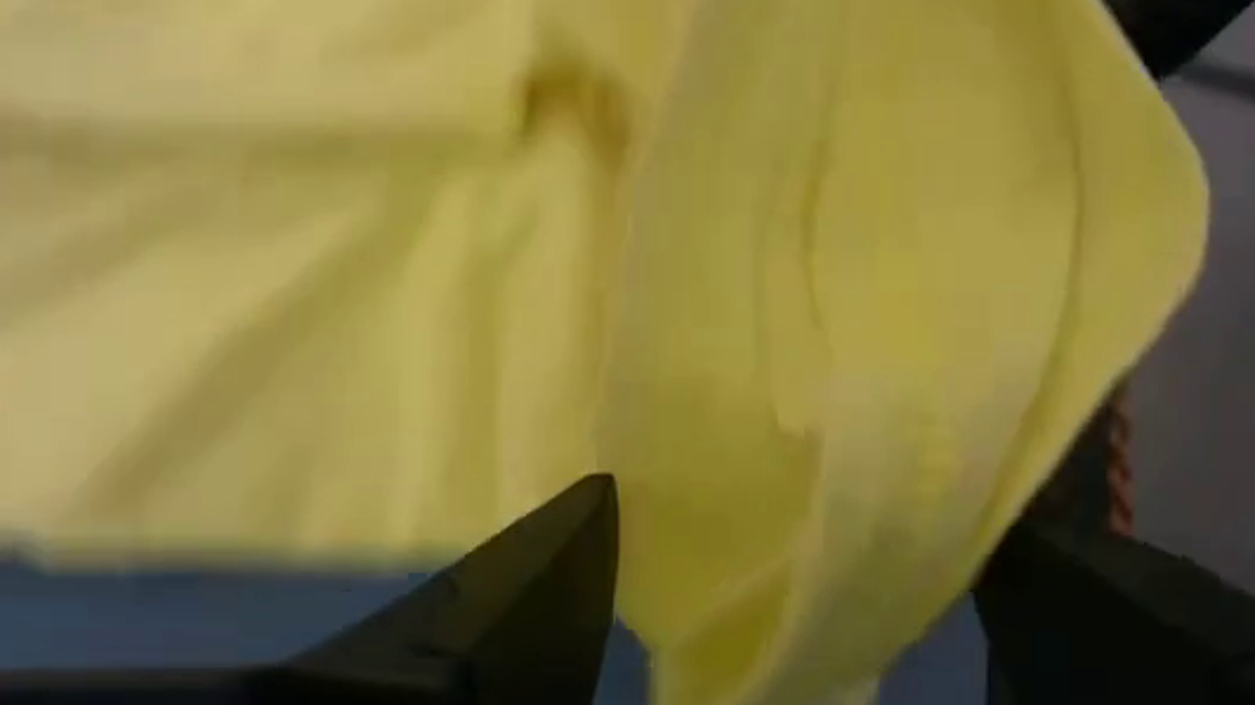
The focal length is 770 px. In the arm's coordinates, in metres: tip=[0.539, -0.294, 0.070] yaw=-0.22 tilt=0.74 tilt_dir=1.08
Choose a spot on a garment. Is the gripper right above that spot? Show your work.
Garment: at (706, 222)
Spot straight below the gripper: (806, 515)
Gap right in the image ≈ -0.015 m
Gap up in the image ≈ 0.047 m
Image right, in the arm's axes = (cos(yaw), sin(yaw)) = (cos(-0.22), sin(-0.22)) = (0.976, -0.218)
Image up, in the arm's axes = (-sin(yaw), cos(yaw)) = (0.218, 0.976)
Move = gap right * image right + gap up * image up = -0.015 * (0.976, -0.218) + 0.047 * (0.218, 0.976) = (-0.004, 0.049) m
Target = tip + move = (0.539, -0.294) + (-0.004, 0.049) = (0.535, -0.245) m
Distance to move = sqrt((-0.004)^2 + 0.049^2) = 0.049 m
Lined up (within 0.02 m)? 0.049 >= 0.02, so no
